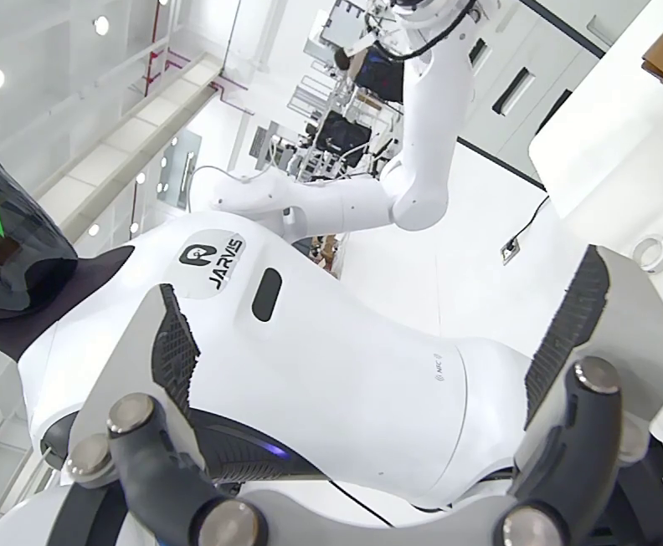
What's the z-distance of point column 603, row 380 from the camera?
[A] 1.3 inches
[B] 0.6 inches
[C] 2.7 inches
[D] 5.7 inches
[C] 2.7 inches
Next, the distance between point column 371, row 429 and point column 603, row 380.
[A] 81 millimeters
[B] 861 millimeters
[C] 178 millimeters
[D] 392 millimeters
[D] 392 millimeters
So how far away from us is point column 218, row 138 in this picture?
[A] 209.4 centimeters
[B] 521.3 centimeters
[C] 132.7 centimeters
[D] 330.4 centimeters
[B] 521.3 centimeters
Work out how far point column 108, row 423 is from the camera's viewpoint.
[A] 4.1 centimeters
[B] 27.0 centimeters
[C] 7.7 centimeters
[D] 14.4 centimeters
[C] 7.7 centimeters
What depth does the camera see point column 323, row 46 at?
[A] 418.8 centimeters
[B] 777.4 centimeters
[A] 418.8 centimeters
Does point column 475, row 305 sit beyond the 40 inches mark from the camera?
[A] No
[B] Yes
[B] Yes
